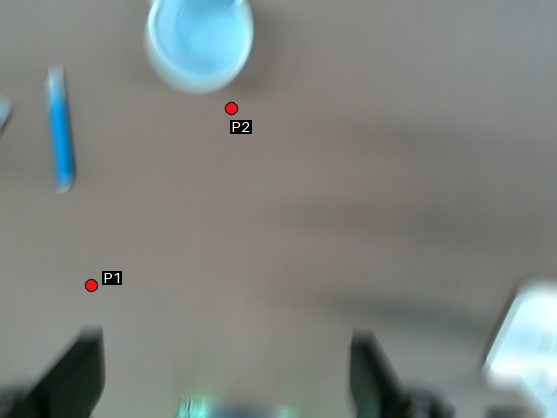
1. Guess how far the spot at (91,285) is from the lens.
57.1cm
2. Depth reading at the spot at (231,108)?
47.6cm
